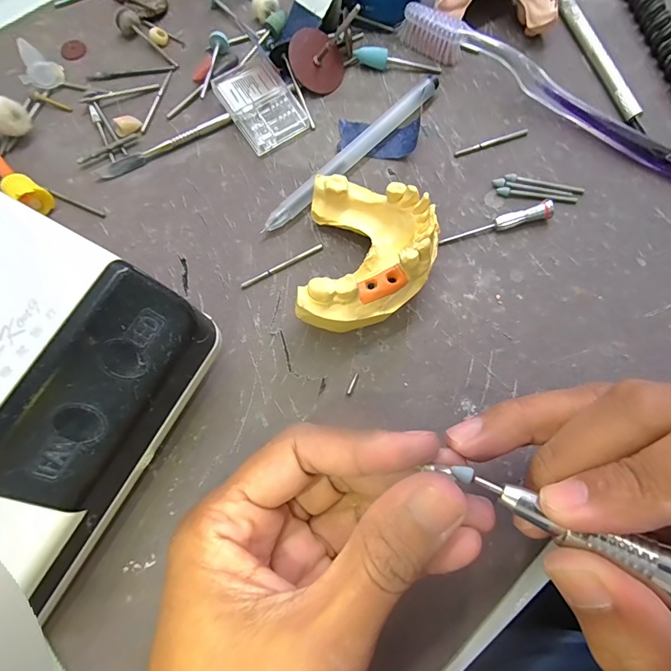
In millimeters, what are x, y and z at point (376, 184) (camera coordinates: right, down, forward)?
(21, -79, 211)

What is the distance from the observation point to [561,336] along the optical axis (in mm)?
191

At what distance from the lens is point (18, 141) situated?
0.690 feet

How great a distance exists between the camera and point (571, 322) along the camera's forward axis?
0.633 ft

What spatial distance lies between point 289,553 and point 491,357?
0.12 m

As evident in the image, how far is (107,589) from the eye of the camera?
0.16 meters

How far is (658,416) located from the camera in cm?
10.2

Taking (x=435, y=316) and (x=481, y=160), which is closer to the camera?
(x=435, y=316)

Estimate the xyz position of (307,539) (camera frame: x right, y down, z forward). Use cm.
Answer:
(-1.0, 7.1, 14.1)

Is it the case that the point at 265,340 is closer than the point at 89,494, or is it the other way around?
the point at 89,494

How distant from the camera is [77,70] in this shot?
22.6 centimetres

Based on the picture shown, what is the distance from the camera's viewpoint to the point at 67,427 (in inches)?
4.63

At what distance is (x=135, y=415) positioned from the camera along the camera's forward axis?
0.425 ft

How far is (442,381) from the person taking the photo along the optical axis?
18.3cm

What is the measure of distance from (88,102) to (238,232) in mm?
112

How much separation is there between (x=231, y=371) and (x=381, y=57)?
191 millimetres

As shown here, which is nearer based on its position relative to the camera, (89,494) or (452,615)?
(89,494)

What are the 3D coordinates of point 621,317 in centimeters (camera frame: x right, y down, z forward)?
(13.8, -0.9, 19.4)

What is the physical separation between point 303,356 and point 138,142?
0.480 feet

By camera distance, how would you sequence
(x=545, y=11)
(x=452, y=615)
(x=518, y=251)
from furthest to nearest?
(x=545, y=11) > (x=518, y=251) > (x=452, y=615)

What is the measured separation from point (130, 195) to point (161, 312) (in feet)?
0.36

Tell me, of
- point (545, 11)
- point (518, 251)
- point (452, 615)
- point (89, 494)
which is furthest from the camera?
point (545, 11)
